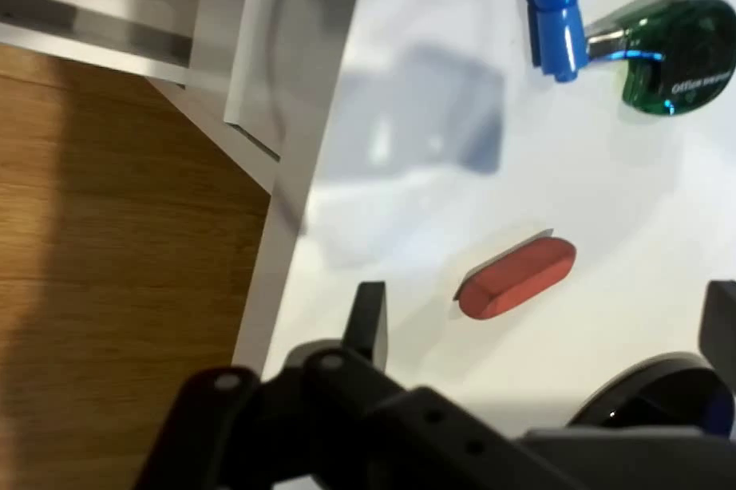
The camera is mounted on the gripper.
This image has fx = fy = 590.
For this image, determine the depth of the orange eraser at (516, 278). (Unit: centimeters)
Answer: 26 cm.
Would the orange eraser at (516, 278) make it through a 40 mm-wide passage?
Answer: Yes.
